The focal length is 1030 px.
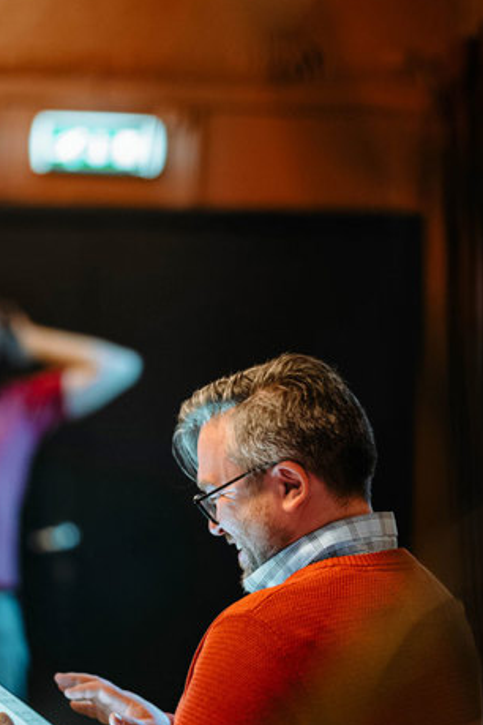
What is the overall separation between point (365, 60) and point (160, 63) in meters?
0.73

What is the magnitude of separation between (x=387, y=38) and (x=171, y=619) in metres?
2.21

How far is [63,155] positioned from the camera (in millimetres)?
3785

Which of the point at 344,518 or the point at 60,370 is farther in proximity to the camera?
the point at 60,370

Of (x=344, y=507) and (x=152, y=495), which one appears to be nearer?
(x=344, y=507)

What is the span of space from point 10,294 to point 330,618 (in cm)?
274

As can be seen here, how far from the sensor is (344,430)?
1444 mm

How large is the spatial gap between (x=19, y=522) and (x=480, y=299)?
1.76 metres

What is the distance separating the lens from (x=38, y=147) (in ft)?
12.4

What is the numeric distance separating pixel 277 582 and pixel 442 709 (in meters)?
0.28

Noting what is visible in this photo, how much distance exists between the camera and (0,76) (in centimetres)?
375

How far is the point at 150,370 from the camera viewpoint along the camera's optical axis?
12.2 feet

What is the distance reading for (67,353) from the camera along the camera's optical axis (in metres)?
3.63

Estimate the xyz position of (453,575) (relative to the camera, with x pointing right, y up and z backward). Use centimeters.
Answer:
(67, -67, -324)

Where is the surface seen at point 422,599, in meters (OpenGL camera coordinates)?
(0.24, -0.31, -1.35)

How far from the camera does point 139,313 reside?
3762 millimetres

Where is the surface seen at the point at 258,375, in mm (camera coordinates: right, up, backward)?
(24, -19, -1525)

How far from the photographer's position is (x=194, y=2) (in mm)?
3788

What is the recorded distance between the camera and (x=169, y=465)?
370cm

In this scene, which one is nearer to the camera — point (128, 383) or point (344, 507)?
point (344, 507)

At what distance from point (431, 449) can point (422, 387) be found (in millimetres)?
221
